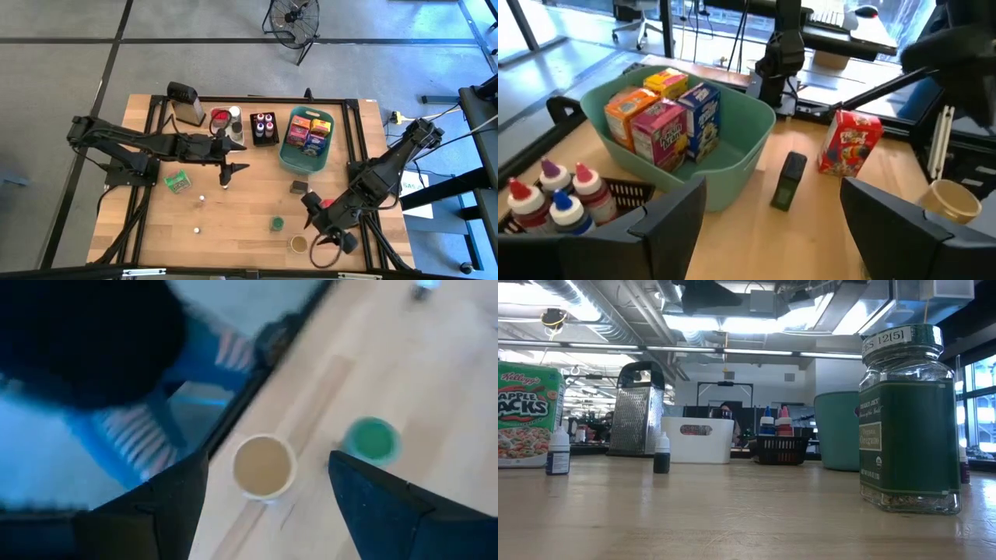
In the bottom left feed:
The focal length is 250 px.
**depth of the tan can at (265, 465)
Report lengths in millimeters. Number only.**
225

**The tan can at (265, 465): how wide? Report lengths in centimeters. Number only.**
5.8

